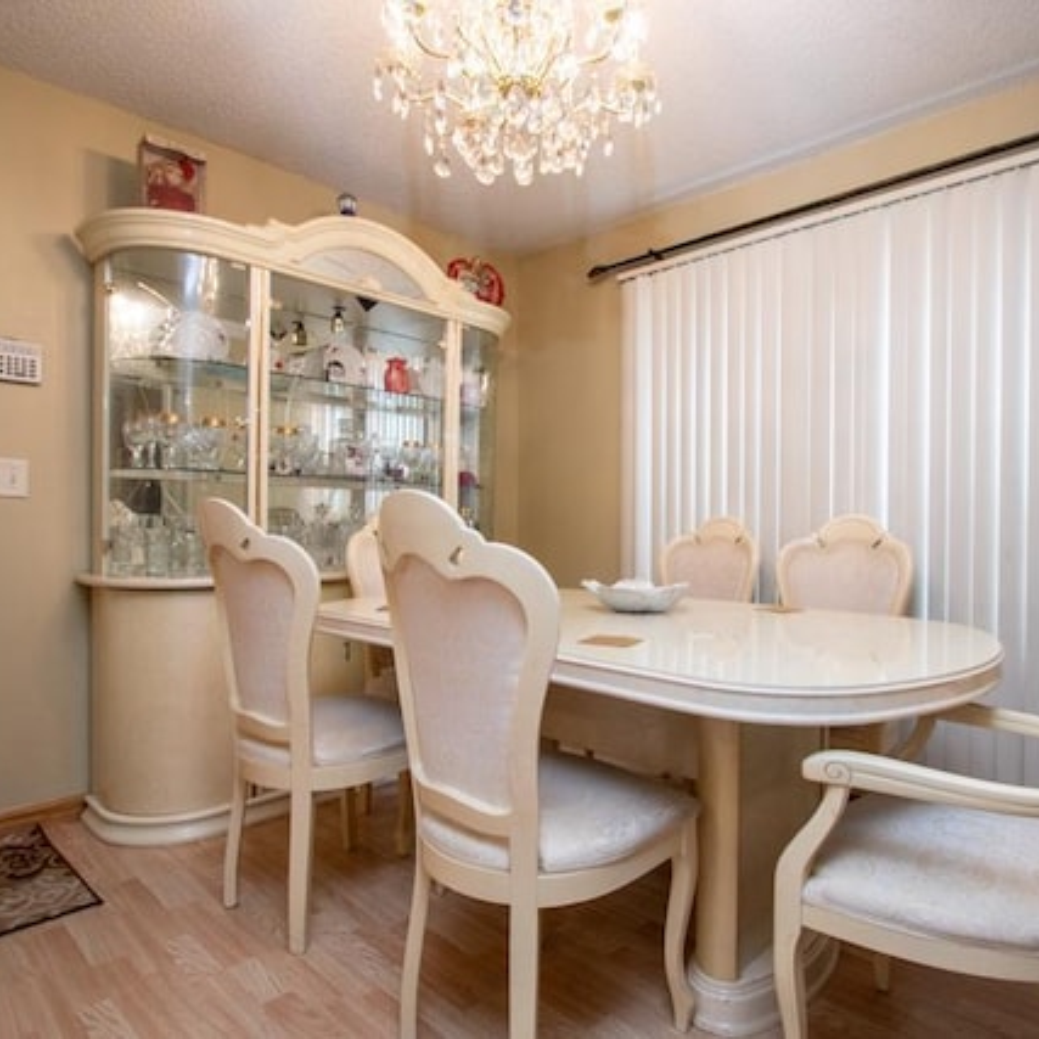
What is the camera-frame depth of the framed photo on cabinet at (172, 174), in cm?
240.2
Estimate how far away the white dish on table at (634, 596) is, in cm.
191.6
